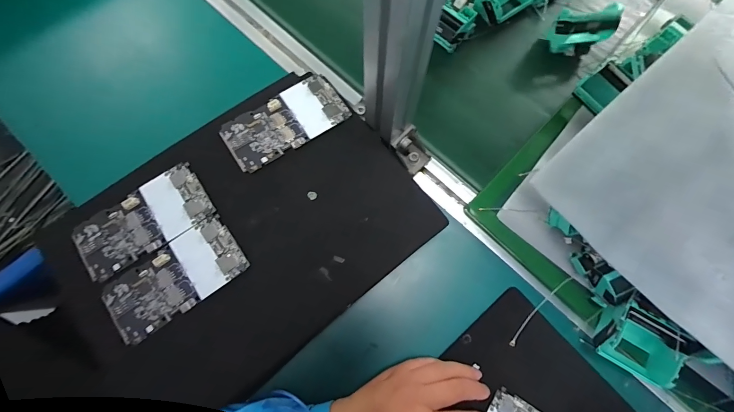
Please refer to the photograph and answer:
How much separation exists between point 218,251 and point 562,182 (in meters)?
0.336

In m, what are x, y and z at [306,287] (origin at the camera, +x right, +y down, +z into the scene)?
(-0.059, 0.080, 0.350)

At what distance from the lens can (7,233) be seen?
522mm

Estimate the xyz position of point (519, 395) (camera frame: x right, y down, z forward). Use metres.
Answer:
(0.157, 0.196, 0.369)

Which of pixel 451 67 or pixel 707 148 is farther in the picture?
pixel 451 67

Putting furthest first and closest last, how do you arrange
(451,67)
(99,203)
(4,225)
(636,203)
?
(4,225), (451,67), (99,203), (636,203)

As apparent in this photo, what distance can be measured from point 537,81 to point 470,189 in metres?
0.191

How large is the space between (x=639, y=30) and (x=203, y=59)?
36.29 inches

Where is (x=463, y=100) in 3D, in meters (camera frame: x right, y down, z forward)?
(0.126, -0.138, 0.467)

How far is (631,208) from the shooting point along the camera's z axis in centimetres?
32.7

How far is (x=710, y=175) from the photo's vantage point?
330 mm

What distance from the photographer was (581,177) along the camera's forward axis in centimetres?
32.9

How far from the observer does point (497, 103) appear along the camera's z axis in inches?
18.62

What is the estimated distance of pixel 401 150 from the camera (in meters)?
0.434

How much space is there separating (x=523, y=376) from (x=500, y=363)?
27 mm

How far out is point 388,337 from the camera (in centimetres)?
39.1

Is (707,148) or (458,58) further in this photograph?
(458,58)

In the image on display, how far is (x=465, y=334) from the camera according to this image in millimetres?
388

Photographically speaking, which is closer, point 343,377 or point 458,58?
point 343,377

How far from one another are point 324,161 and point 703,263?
0.370m

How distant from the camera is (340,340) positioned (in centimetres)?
38.7

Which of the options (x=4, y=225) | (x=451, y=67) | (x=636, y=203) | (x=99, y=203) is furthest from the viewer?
(x=4, y=225)

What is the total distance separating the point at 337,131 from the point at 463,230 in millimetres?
184
